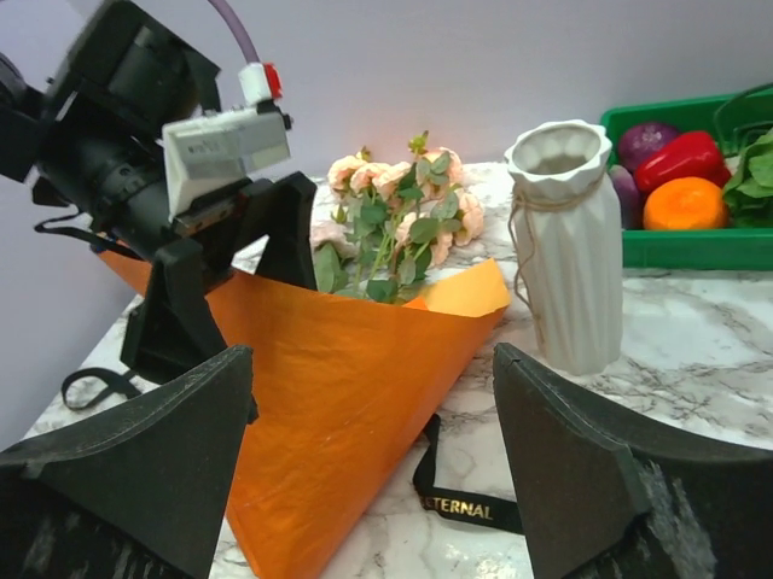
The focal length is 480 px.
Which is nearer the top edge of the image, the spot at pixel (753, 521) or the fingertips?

the fingertips

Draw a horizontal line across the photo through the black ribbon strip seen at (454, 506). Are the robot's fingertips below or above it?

above

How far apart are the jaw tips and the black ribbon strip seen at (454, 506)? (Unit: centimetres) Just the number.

31.0

